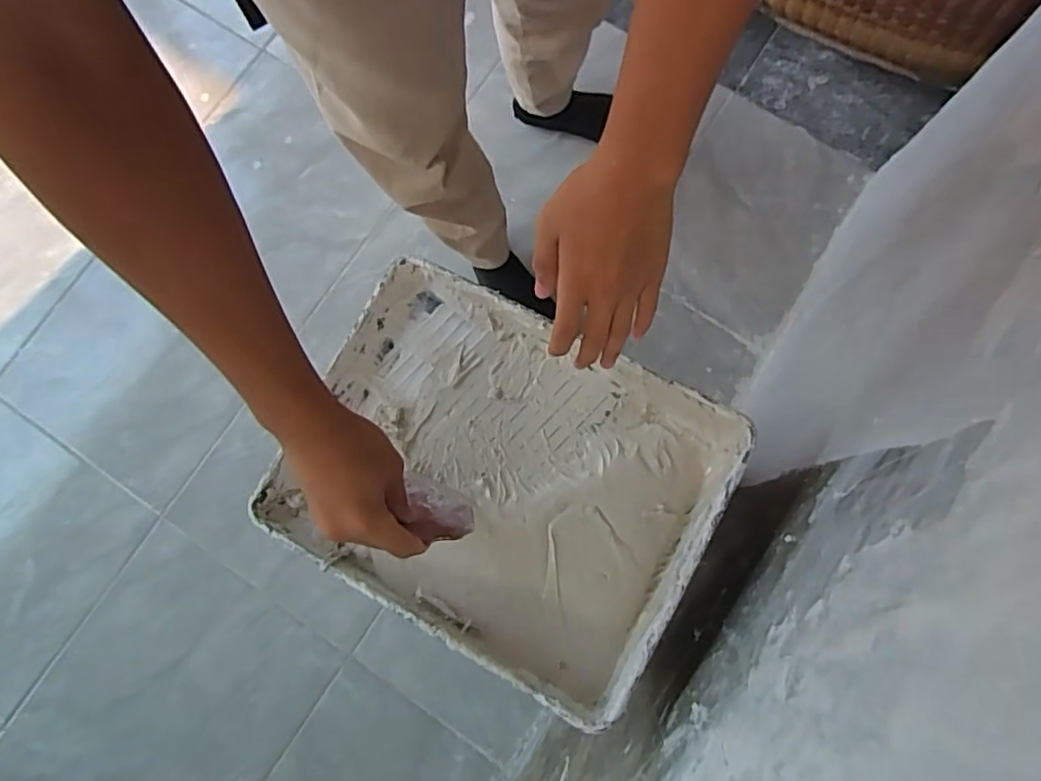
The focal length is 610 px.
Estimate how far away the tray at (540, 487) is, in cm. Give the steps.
Endpoints: (324, 373), (699, 563)
True span ≈ 36.1 cm
Span in pixels = √((699 − 324)² + (563 − 373)²) = 420 px
Distance = focal length × true span ÷ span in pixels = 610 × 36.1 ÷ 420 = 52.4 cm
